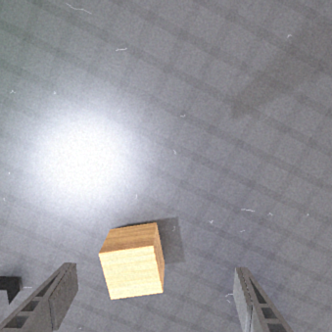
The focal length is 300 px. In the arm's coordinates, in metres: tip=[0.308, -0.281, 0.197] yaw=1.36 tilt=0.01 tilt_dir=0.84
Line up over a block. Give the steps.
Block: pixel (134, 261)
Spot straight below the gripper: (167, 168)
Error right in the picture: about -0.033 m
Error up in the picture: about -0.086 m
Picture right, in the arm's axes = (cos(yaw), sin(yaw)) = (cos(1.36), sin(1.36)) = (0.209, 0.978)
Picture up, in the arm's axes = (-sin(yaw), cos(yaw)) = (-0.978, 0.209)
Move = error right * picture right + error up * picture up = -0.033 * (0.209, 0.978) + (-0.086) * (-0.978, 0.209) = (0.077, -0.050) m
Goal = tip + move = (0.308, -0.281) + (0.077, -0.050) = (0.385, -0.331) m
Length of the move = sqrt(0.077^2 + (-0.050)^2) = 0.092 m
Lined up to begin with (within 0.02 m)? 0.092 >= 0.02, so no
